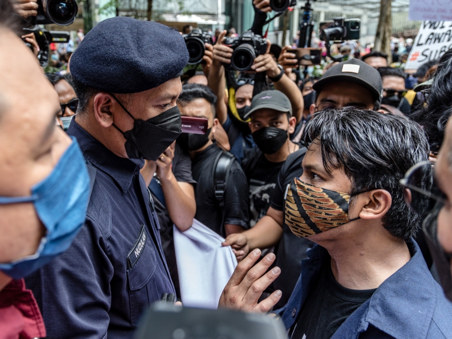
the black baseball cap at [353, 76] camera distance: 1380 mm
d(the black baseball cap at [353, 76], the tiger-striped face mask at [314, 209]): 530 mm
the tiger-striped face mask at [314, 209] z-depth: 1008 mm
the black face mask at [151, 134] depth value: 1046 mm
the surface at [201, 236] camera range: 1368 mm
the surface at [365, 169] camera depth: 973 mm
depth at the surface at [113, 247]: 909 mm
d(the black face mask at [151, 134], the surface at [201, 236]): 420 mm
